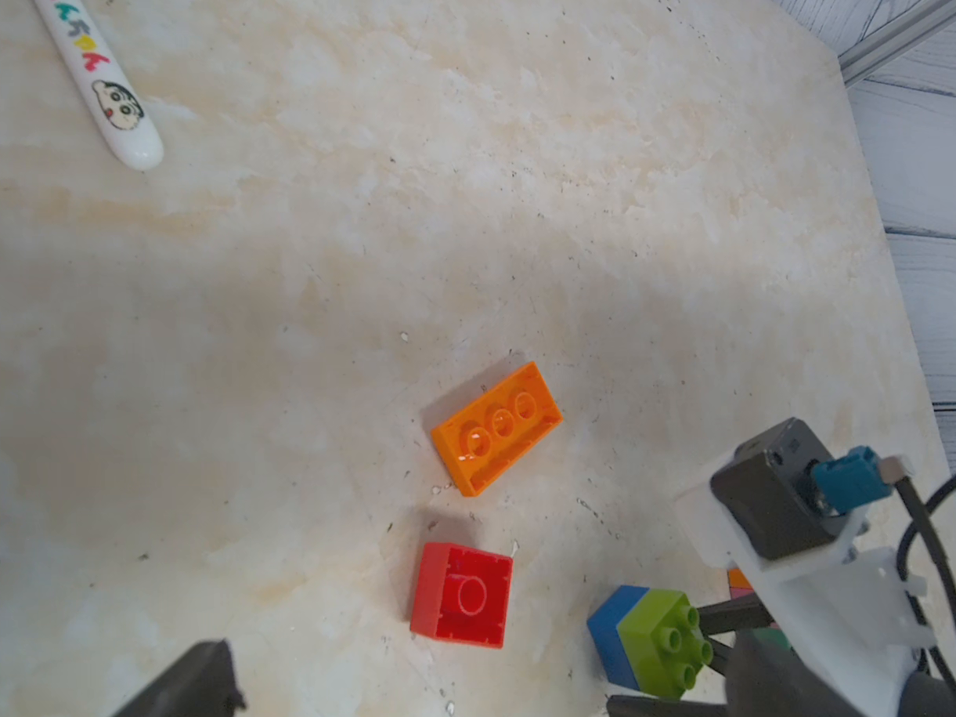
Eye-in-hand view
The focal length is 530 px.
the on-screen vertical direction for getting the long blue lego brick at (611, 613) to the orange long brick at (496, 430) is up
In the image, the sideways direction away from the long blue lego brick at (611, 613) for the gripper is left.
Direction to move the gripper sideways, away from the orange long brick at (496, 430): left.
